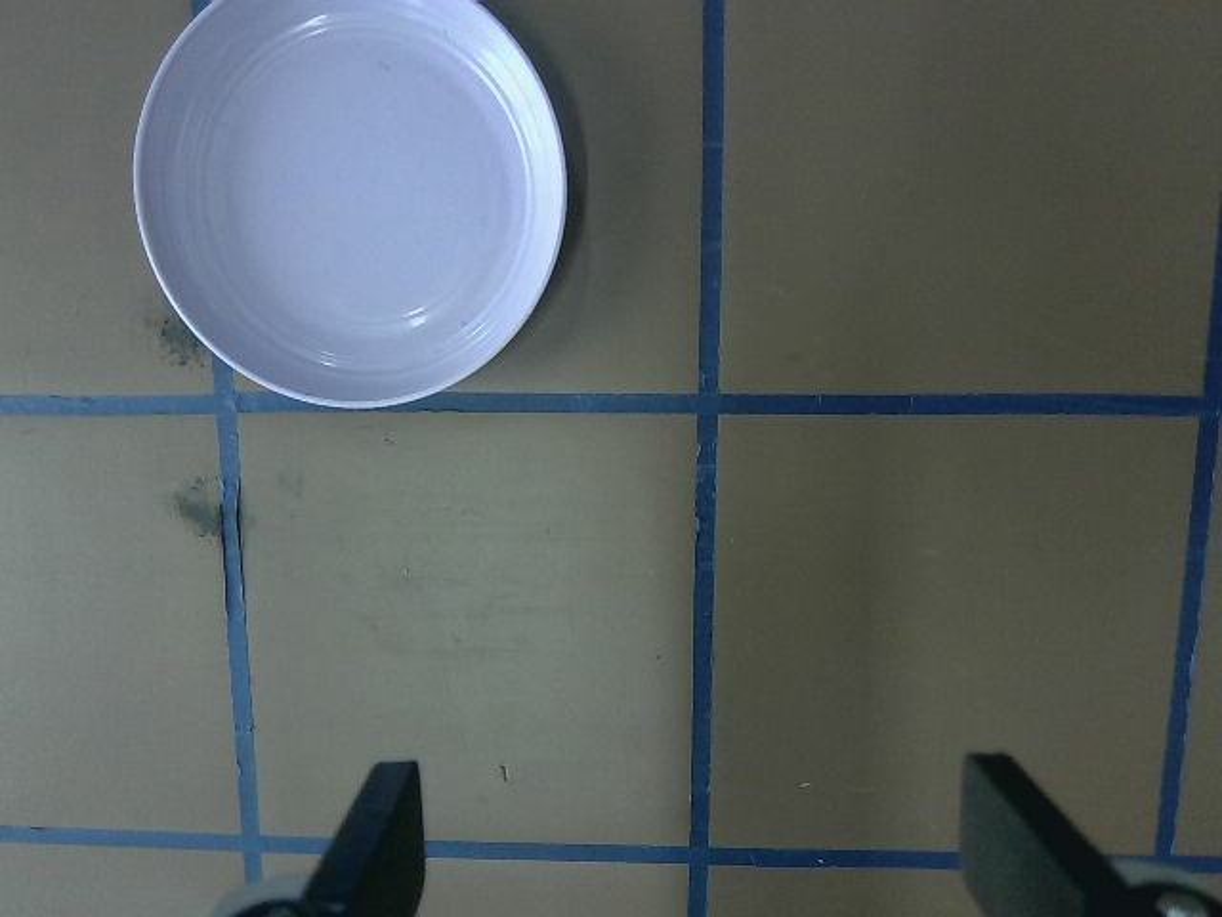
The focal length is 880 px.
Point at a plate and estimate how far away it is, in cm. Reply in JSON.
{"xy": [348, 201], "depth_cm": 42.2}
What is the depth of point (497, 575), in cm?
44.8
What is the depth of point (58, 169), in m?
0.428
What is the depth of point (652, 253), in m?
0.421
